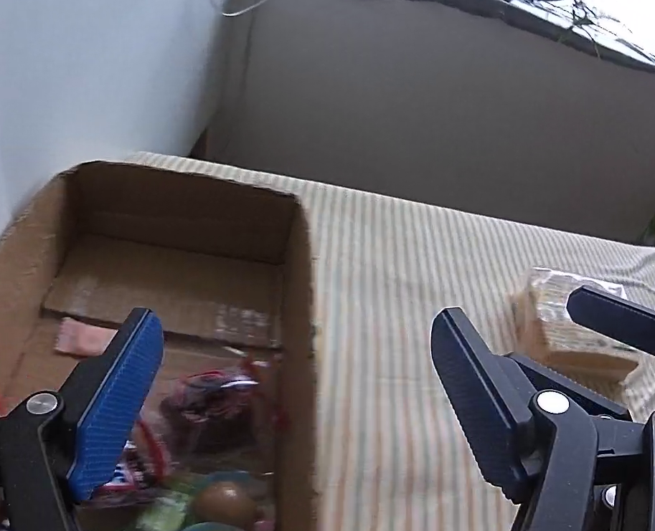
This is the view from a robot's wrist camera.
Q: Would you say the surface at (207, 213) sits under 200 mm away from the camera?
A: no
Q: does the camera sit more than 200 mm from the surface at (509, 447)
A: no
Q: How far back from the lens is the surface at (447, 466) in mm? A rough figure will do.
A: 231 mm
